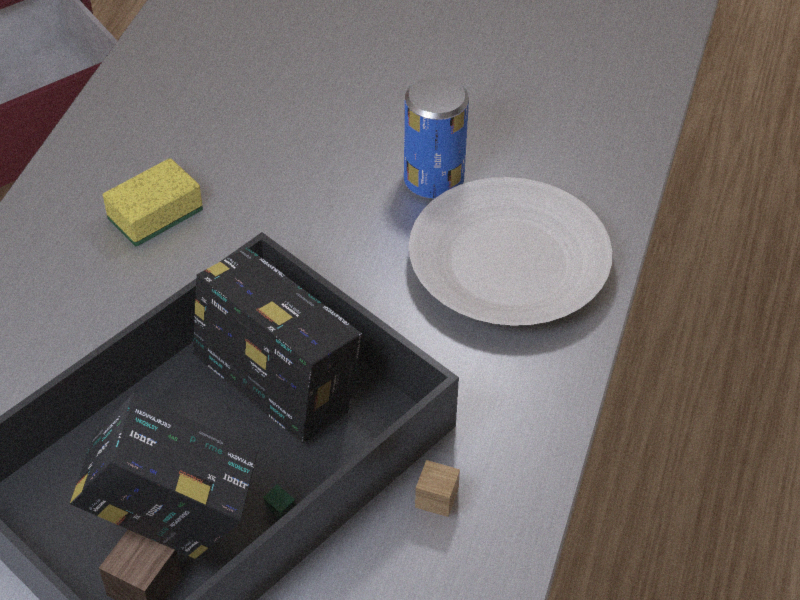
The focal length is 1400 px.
[INFO] distance from camera to the plate at (510, 251): 1.46 metres
[INFO] the block at (279, 501) camera distance: 1.23 metres
[INFO] the spot at (330, 107) depth beyond the cube at (140, 569): 0.45 metres
[INFO] the box at (165, 477) observed depth: 1.10 metres
